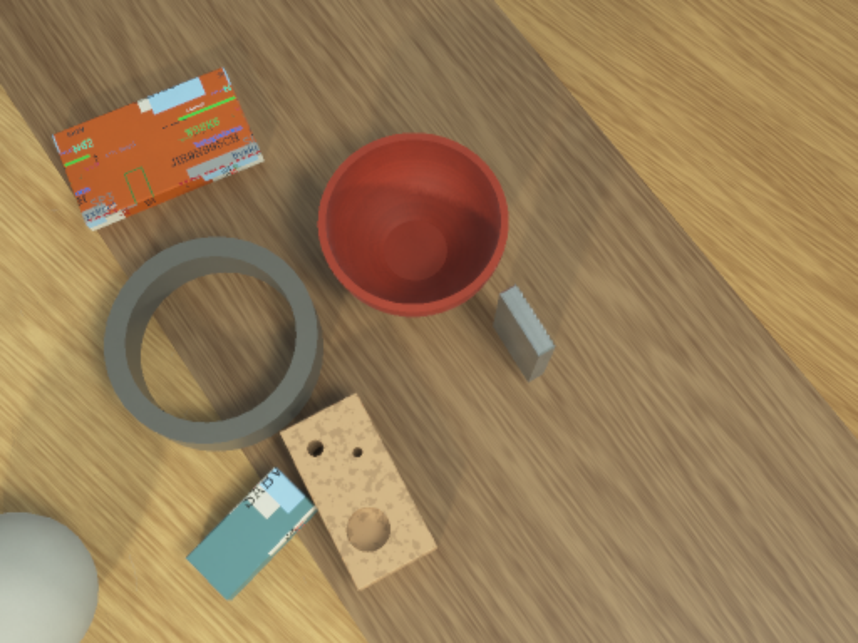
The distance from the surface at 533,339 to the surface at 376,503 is 97 mm.
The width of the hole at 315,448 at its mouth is 7 mm.
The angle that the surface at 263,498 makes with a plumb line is 90 deg.
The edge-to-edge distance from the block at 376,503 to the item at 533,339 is 71 mm.
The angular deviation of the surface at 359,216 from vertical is 40 deg.
